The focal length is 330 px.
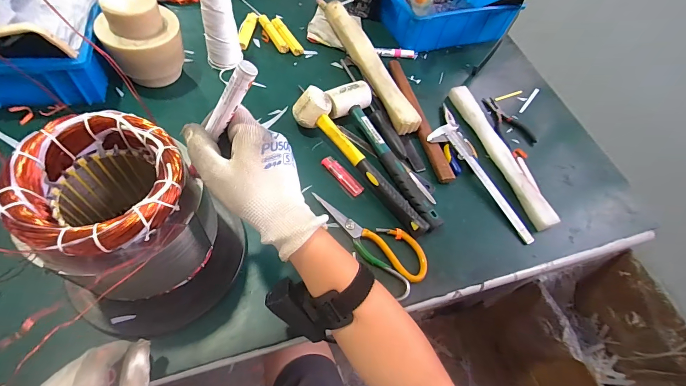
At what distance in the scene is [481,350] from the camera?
104.8 centimetres

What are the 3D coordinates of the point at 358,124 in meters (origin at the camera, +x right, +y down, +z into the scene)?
(0.025, -0.113, 0.545)

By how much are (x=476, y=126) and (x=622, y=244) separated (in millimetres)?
290

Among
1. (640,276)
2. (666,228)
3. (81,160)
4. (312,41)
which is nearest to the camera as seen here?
(81,160)

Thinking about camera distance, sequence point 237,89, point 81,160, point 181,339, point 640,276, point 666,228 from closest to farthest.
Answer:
point 237,89, point 81,160, point 181,339, point 666,228, point 640,276

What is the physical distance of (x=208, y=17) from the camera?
526mm

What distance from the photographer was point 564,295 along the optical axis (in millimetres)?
886

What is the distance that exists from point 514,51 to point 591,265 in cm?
56.6

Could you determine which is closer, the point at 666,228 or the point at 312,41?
the point at 312,41

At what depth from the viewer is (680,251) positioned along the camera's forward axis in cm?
72.1

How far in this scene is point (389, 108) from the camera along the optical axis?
1.848 ft

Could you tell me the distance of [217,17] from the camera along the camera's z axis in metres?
0.530

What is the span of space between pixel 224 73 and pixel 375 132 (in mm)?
293

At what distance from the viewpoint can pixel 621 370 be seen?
1038 mm

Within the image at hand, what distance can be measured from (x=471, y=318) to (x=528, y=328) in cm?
21.3

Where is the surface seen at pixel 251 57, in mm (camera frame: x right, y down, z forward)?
(-175, -259, 627)

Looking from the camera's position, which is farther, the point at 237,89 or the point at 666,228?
the point at 666,228

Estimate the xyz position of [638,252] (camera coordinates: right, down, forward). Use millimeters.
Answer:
(841, 168, 938)

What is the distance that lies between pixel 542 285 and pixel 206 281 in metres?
0.786

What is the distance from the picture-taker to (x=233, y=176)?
0.864ft

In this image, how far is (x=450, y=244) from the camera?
473 mm

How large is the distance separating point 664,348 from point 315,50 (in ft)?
3.880

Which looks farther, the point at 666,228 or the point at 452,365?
the point at 452,365
